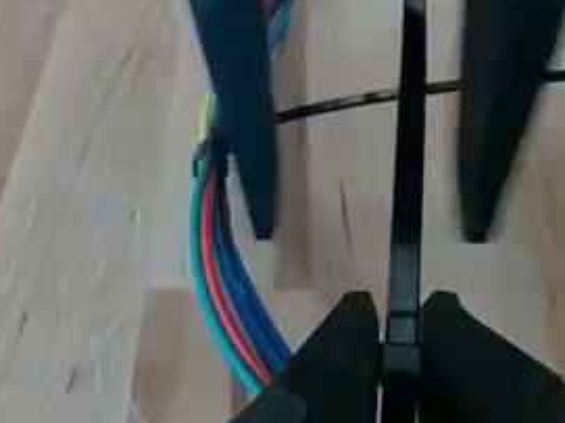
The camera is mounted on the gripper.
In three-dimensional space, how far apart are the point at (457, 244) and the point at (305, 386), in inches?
About 4.8 in.
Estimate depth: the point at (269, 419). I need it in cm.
The camera is 6.5 cm from the point at (269, 419).
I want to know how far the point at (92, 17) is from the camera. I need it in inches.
Around 9.8 in.
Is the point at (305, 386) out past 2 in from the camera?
yes
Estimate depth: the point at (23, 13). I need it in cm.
Close to 25.1 cm.
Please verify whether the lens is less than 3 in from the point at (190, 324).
no
